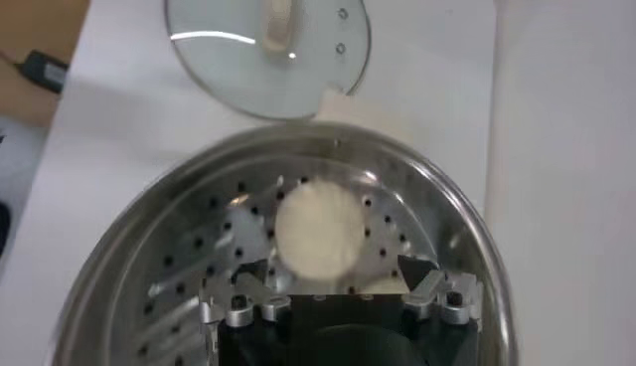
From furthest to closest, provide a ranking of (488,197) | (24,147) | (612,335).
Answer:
(24,147) > (488,197) > (612,335)

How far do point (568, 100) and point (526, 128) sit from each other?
0.212 ft

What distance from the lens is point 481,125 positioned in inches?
20.80

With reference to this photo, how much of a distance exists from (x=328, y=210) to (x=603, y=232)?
1.052 feet

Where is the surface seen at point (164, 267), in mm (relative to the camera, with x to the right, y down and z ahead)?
(-118, 59, 246)

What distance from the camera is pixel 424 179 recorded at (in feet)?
0.82

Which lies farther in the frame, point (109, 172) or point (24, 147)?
point (24, 147)

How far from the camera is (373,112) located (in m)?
0.26

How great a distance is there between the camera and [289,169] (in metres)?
0.28

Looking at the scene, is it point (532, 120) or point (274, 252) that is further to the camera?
point (532, 120)

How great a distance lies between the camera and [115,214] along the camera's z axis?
373 mm

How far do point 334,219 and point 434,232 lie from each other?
0.288 ft

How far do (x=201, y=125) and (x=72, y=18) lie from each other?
3.407ft

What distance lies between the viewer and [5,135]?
727mm

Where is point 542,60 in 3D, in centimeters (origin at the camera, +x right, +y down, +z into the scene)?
(32.5, -18.9, 47.5)

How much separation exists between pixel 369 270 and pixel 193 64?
0.34m

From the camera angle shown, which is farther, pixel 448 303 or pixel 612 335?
pixel 612 335

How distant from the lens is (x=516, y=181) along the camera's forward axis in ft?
1.58

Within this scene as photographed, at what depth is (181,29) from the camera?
42.0 centimetres

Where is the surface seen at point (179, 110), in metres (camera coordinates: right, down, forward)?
(-0.176, -0.098, 0.407)

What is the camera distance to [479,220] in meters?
0.25

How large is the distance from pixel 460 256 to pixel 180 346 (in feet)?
0.76

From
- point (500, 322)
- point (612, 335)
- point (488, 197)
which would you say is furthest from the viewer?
point (488, 197)
